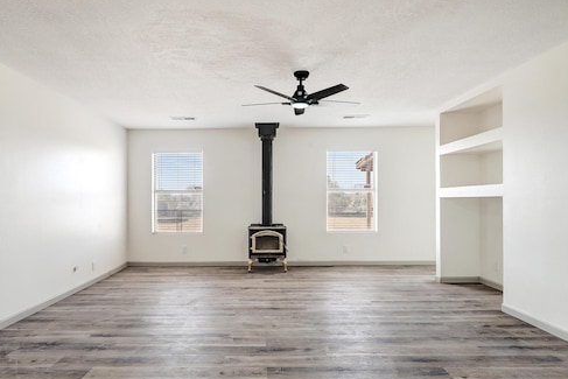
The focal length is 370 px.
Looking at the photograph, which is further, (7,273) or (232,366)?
(7,273)

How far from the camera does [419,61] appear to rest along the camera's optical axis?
3571 mm

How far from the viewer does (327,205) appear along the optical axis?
6.75 m

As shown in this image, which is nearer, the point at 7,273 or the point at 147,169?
the point at 7,273

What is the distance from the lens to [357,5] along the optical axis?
2.52m

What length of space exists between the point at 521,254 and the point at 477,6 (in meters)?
2.42

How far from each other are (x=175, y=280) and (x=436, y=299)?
3.58 meters

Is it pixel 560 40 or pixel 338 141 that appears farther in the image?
pixel 338 141

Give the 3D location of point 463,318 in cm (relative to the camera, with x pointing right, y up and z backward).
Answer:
(178, -130, -372)

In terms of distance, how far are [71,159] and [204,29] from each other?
287 cm

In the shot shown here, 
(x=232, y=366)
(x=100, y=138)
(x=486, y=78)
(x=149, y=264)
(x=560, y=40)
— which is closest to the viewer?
(x=232, y=366)

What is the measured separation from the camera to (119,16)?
256 centimetres

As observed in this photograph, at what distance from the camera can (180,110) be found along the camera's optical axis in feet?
17.2

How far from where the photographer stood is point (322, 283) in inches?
206

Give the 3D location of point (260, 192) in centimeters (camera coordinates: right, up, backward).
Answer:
(-44, -7, -668)

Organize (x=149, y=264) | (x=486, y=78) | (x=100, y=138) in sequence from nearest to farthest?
(x=486, y=78) < (x=100, y=138) < (x=149, y=264)

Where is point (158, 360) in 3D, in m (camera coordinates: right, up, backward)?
(-0.93, -1.26, -2.58)

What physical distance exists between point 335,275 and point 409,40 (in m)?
3.75

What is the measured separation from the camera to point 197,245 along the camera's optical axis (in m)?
6.59

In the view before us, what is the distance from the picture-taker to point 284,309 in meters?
3.96

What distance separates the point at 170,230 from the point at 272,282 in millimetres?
2429

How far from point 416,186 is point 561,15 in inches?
167

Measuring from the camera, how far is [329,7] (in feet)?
8.32
